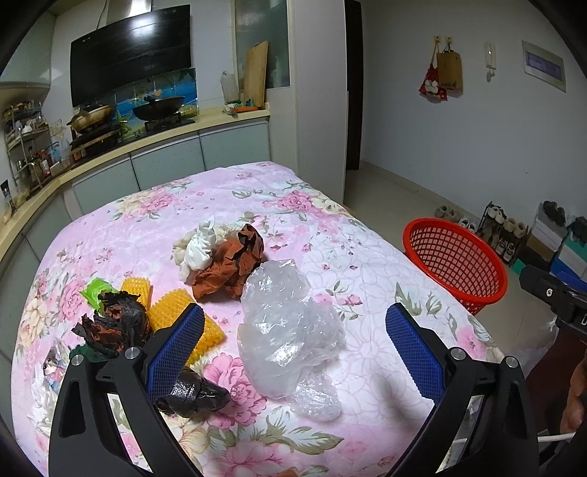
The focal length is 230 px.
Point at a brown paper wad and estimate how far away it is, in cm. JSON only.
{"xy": [230, 267], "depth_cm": 21.3}
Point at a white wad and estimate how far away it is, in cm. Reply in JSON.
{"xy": [200, 250], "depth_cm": 21.4}
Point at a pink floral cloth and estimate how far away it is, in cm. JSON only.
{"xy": [154, 228], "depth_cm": 34.7}
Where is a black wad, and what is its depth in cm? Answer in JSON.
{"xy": [198, 394], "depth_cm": 11.9}
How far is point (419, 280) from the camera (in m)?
0.237
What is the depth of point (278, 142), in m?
1.115
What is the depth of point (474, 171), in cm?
134.6
